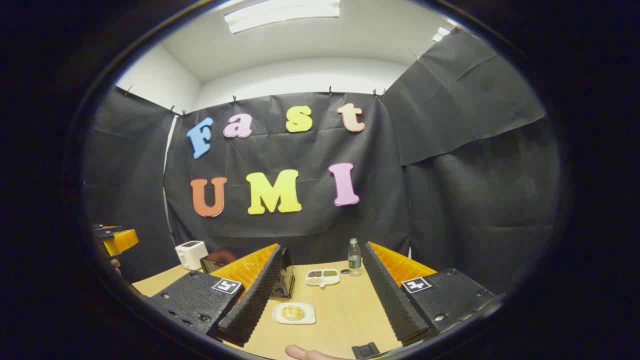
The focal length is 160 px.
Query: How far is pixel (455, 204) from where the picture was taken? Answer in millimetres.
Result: 590 millimetres
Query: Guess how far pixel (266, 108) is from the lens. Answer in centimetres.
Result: 109.0 centimetres
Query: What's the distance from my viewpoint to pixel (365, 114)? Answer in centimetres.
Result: 114.8 centimetres
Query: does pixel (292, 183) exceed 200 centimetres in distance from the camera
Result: no
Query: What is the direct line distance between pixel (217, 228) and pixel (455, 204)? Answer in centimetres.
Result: 146.4 centimetres
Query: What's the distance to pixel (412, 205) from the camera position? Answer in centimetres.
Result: 93.7 centimetres
